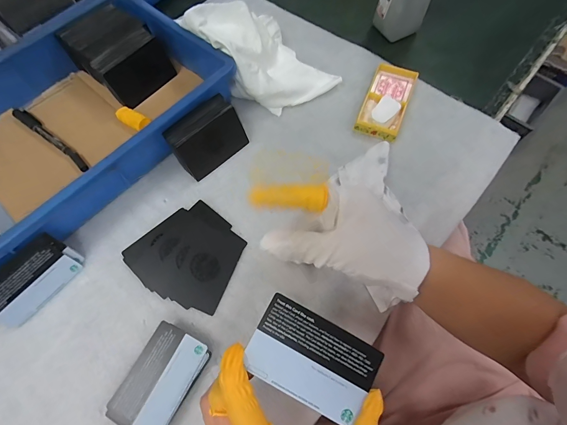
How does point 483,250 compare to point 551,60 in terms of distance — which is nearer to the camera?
point 483,250

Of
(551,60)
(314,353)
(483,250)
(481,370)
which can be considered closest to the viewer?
(314,353)

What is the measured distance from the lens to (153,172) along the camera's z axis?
0.381 meters

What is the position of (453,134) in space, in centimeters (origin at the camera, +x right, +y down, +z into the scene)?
(21.2, -9.7, 39.8)

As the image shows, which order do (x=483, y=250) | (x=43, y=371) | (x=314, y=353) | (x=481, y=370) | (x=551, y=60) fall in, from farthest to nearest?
(x=551, y=60) → (x=483, y=250) → (x=481, y=370) → (x=43, y=371) → (x=314, y=353)

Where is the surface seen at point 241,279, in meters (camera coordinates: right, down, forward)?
(-0.046, 0.072, 0.327)

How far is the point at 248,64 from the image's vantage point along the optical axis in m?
0.375

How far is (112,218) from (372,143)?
329 mm

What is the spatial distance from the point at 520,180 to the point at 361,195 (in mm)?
1309

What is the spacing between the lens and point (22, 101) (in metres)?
0.404

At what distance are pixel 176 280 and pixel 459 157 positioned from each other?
366 millimetres

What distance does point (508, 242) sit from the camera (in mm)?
1134

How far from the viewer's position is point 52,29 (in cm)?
39.6

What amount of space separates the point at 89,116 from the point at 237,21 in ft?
0.751

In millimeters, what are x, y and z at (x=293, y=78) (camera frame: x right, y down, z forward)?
(12, -180, 418)

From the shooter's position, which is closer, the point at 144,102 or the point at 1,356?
the point at 1,356

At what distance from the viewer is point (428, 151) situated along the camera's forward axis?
0.392 metres

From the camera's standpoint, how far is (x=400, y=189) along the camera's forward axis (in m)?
0.366

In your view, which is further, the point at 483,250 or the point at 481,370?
the point at 483,250

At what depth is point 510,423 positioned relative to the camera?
0.246 meters

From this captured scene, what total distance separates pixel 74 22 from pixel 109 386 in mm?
445

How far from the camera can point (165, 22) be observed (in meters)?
0.395

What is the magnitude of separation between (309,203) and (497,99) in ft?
1.205
